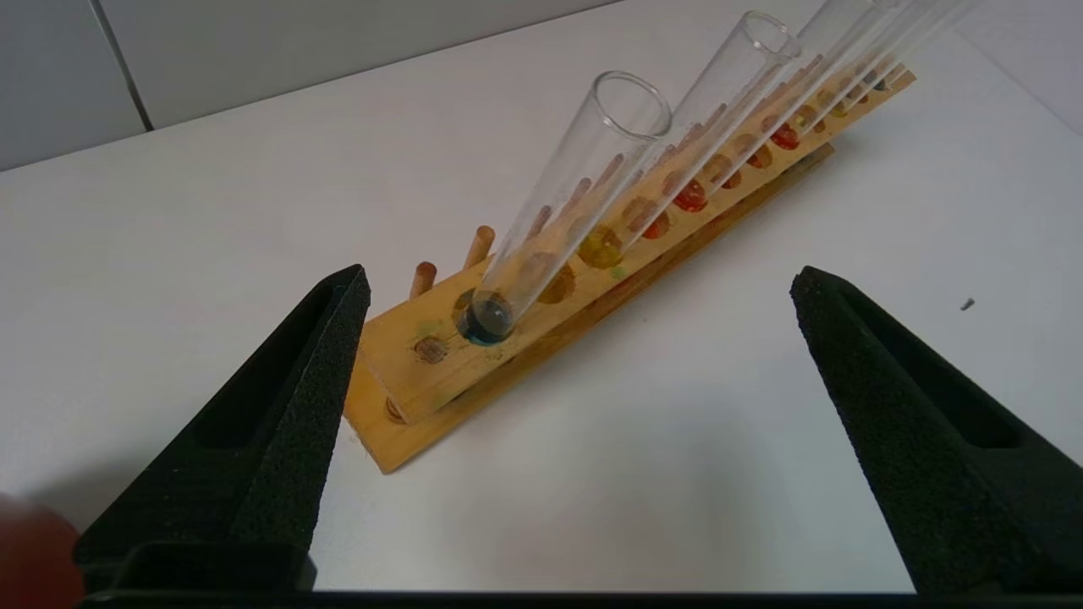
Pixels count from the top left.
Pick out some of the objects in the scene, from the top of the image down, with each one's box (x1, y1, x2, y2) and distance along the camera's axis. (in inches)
1. clear glass test tube: [706, 0, 900, 197], 7.1 in
2. clear glass test tube: [579, 11, 800, 268], 5.2 in
3. clear glass test tube: [459, 71, 672, 344], 4.7 in
4. wooden test tube rack: [344, 72, 915, 474], 6.9 in

